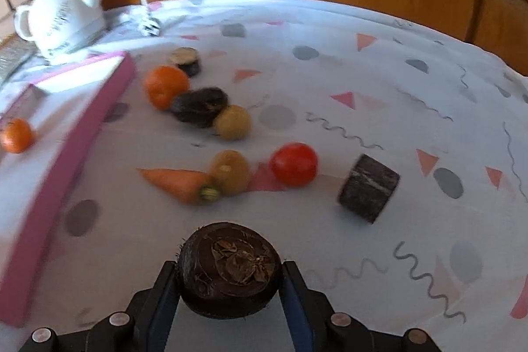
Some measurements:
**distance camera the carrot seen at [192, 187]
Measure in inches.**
6.2in

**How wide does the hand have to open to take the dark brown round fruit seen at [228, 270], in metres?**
0.043m

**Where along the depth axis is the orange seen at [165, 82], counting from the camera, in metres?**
0.212m

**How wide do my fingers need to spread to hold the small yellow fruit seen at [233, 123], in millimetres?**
27mm

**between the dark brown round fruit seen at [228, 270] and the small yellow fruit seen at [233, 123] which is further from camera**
the small yellow fruit

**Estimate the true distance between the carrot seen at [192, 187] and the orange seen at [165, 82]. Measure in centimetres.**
11.1cm

